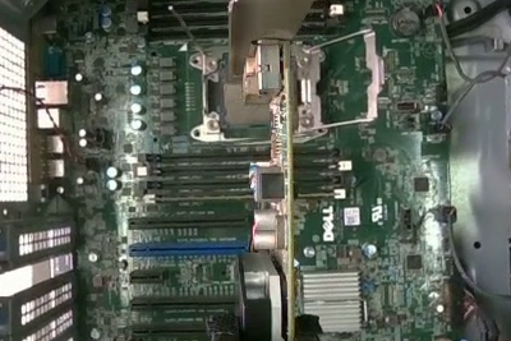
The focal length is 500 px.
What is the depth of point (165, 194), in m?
0.380
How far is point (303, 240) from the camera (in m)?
0.381
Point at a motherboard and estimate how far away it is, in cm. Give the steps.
Location: (160, 147)
Endpoints: (52, 184), (448, 172)
Size in pixels = sqrt((448 - 52)^2 + (184 - 172)^2) = 396 px
Physical size: about 29.9 cm
Distance from the camera = focal length * physical size / size in pixels = 500 * 29.9 / 396 = 37.8 cm
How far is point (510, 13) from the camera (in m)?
0.398
